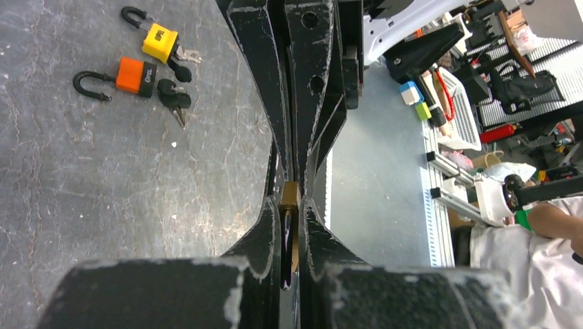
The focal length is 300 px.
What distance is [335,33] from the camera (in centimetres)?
15.4

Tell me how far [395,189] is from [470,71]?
2.993m

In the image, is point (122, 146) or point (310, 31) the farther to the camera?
point (122, 146)

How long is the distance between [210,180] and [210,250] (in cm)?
9.6

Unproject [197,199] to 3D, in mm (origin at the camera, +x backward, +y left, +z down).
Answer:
(-403, 126, 47)

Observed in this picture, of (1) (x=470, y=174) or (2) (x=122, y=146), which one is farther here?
(1) (x=470, y=174)

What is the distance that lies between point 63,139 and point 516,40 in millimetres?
3485

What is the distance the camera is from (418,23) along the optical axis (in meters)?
0.439

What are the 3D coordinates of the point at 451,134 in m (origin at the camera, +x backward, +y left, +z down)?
(-1.055, -0.573, -0.108)

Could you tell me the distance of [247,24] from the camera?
145 mm

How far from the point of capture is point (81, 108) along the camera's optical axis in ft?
1.147

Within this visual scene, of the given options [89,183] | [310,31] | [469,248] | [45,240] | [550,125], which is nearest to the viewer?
[310,31]

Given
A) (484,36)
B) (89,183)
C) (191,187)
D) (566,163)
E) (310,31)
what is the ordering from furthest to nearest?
(566,163), (484,36), (191,187), (89,183), (310,31)

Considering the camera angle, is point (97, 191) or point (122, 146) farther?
point (122, 146)

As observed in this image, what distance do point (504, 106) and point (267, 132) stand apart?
3.857 metres

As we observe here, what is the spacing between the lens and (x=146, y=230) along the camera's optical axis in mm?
353

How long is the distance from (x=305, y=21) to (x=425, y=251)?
70.7 centimetres

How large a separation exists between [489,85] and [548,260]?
10.957 feet

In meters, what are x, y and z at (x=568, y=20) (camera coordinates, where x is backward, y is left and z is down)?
(-0.816, -0.773, -0.401)

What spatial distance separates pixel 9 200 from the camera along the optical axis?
0.288m

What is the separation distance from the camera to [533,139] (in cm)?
405.4

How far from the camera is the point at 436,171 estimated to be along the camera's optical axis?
2.839 ft

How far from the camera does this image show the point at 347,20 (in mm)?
163
